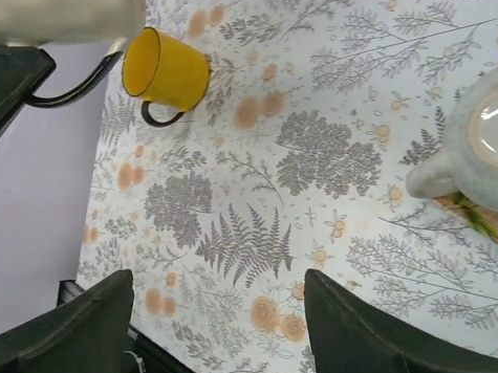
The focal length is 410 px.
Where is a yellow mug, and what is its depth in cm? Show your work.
Location: (164, 71)
Edges: (142, 113), (183, 43)
Size in pixels = sqrt((183 - 142)^2 + (113 - 43)^2) = 81 px
Actual size ≈ 10.2 cm
Depth = focal length * actual size / size in pixels = 410 * 10.2 / 81 = 51.6 cm
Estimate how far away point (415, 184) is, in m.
0.290
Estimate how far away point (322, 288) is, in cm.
12.1
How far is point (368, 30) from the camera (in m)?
0.389
